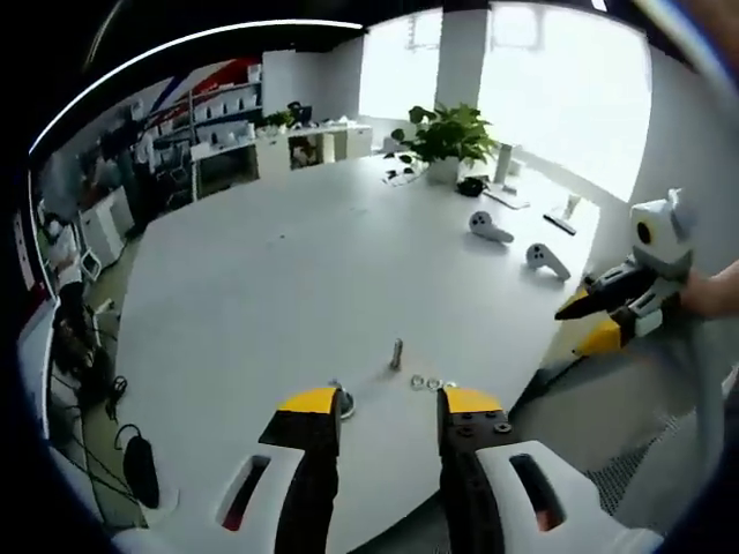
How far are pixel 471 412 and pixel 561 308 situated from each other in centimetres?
21.7

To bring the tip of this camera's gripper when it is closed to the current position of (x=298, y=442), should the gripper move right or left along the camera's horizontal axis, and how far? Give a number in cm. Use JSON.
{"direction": "left", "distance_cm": 2.5}

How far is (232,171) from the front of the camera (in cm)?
347.9

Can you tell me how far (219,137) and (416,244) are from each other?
16.405 feet

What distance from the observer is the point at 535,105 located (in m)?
1.61

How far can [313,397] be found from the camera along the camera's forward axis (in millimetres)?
94

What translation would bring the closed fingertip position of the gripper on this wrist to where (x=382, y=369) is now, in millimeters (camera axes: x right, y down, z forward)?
(0, 70, 194)

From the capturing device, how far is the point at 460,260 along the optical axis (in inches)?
20.46

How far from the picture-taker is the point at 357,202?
2.374 feet

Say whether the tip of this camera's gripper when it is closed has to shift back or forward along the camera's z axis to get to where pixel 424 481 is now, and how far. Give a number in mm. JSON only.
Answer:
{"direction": "forward", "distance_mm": 78}

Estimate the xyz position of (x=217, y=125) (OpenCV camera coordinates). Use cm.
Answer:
(-318.9, -298.4, 313.0)

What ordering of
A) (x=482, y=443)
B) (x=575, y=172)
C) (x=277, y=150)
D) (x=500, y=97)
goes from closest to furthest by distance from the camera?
(x=482, y=443) < (x=575, y=172) < (x=500, y=97) < (x=277, y=150)

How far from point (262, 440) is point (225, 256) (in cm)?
55.6

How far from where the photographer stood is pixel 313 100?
3975mm

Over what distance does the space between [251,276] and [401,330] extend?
0.32 metres

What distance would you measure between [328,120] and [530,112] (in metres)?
2.76

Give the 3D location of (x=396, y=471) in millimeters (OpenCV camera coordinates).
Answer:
(14, 213, 213)

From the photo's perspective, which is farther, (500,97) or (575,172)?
(500,97)

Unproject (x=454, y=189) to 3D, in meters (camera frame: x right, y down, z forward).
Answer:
(0.275, -0.360, 0.888)

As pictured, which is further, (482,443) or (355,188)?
(355,188)

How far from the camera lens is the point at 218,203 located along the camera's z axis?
73.9 cm

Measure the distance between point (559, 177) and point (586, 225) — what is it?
1.43m

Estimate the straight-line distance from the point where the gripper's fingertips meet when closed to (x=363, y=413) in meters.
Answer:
0.18

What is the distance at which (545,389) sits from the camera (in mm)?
278

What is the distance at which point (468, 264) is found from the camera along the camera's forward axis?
20.08 inches

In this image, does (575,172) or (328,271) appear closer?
(328,271)

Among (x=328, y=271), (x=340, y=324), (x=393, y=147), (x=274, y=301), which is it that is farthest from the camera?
(x=393, y=147)
